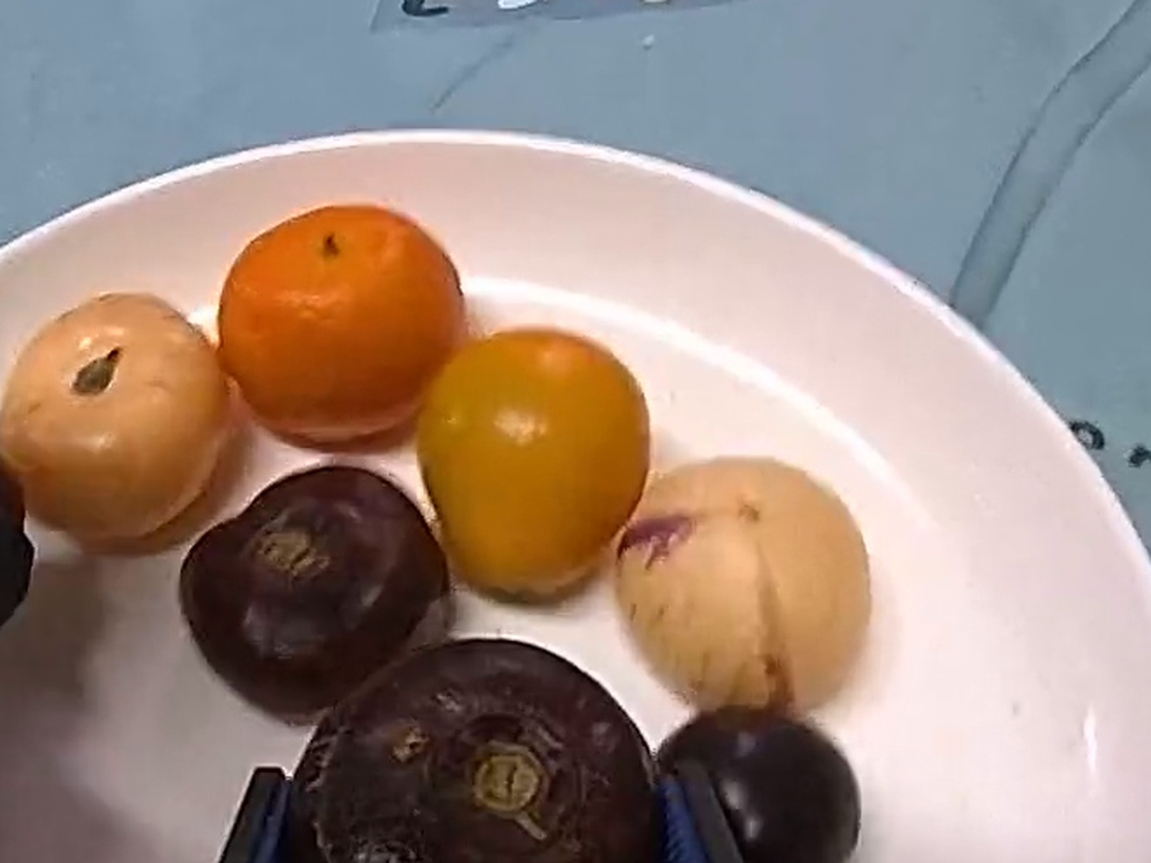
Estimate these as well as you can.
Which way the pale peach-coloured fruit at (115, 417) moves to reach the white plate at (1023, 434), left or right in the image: right.
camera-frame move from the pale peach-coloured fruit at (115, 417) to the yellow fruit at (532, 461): 69 mm to the right, 8 mm down and 11 mm back
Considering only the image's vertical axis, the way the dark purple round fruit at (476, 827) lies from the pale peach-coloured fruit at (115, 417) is down.
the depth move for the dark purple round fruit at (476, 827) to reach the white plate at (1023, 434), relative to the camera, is farther
